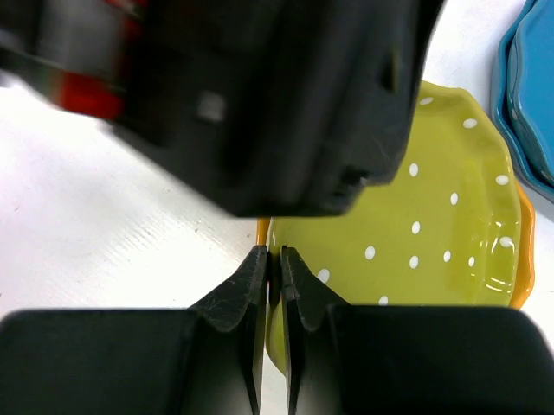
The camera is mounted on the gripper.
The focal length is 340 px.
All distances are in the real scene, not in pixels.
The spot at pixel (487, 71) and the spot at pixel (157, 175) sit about 267 mm from each other.
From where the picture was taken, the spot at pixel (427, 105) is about 184 mm away.
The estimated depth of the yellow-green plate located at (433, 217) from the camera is 197 mm.
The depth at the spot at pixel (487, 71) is 261 mm.
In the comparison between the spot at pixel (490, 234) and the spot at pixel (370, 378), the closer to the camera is the spot at pixel (370, 378).
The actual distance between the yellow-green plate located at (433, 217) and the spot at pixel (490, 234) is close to 57 mm.
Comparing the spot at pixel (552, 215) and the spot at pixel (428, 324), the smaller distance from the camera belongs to the spot at pixel (428, 324).
